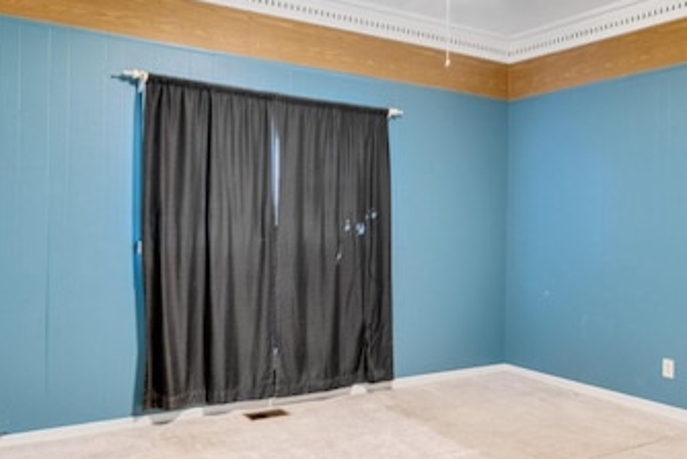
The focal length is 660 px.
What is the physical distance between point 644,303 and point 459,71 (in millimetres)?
2323

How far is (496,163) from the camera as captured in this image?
547cm

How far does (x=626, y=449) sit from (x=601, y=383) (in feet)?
3.80

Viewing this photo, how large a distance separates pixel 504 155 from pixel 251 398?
9.38ft

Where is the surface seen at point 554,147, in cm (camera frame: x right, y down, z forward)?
(168, -65, 508)

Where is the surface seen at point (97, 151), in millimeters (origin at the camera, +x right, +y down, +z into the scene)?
(-1414, -454, 3995)

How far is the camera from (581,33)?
190 inches

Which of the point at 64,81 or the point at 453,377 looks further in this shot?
the point at 453,377

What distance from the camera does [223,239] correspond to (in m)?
4.28

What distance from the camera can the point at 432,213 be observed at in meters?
5.16

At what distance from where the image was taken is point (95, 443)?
3781mm

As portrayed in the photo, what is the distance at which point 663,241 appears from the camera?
4202 mm

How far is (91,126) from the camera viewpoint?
398 cm

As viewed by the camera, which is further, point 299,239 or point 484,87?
point 484,87

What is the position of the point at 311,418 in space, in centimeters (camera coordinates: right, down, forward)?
(-19, 120, 420)

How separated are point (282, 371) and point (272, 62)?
6.86 ft

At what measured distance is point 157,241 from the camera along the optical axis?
4.09 m

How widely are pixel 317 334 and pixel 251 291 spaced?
1.96 ft

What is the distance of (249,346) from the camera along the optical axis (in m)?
4.39

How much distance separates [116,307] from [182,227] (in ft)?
1.98

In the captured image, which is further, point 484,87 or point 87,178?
point 484,87
